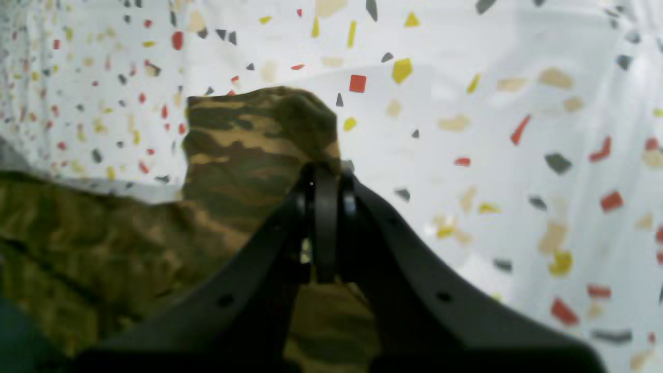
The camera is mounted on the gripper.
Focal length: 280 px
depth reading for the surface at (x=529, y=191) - 0.133 metres.
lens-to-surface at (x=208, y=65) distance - 0.194 metres.
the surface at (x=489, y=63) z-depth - 0.130 metres.
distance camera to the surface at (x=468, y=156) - 0.140 metres.
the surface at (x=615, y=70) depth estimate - 0.115 metres.
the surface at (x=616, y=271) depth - 0.127 metres.
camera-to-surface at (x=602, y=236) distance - 0.126 metres.
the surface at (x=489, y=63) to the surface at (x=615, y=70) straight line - 0.048 metres.
